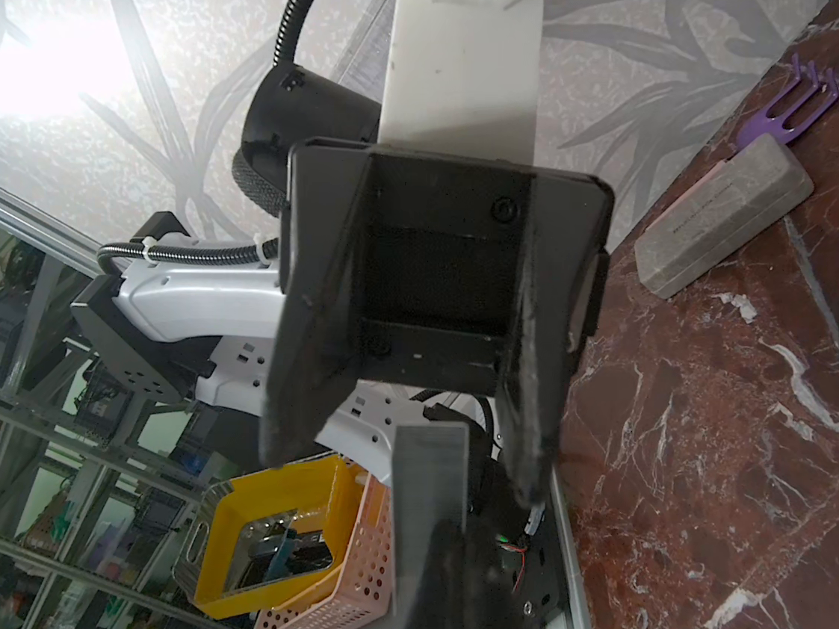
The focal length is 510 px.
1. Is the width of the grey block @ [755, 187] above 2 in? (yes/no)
Yes
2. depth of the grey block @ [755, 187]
16.9 in
